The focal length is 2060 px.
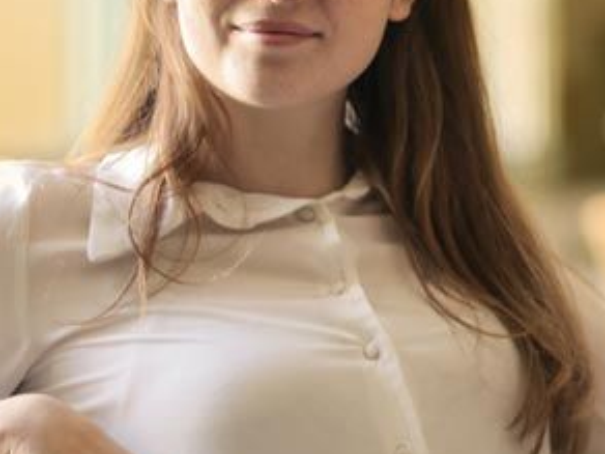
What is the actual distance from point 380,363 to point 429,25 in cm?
33

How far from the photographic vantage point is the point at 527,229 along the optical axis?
1678 mm

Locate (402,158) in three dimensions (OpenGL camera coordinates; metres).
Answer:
(0.08, 0.06, -1.67)

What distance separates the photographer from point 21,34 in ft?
24.5

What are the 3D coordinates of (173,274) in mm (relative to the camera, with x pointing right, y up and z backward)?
(-93, -35, -1550)

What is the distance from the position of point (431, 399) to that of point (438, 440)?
0.10 feet

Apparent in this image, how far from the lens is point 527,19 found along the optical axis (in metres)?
26.3

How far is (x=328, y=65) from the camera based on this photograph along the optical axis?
60.6 inches

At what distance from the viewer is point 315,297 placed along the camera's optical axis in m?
1.57

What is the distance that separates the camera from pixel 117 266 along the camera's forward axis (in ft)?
5.09

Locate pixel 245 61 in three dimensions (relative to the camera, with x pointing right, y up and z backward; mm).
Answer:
(-40, 120, -1526)

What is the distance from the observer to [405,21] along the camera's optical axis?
1708 mm

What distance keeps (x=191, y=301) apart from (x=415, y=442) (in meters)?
0.19

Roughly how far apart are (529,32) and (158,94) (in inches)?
998

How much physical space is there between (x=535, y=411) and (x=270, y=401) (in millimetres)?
222

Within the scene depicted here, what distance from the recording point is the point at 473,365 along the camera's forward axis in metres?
1.56

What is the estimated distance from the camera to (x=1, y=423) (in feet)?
4.30

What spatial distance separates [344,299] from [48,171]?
235 millimetres
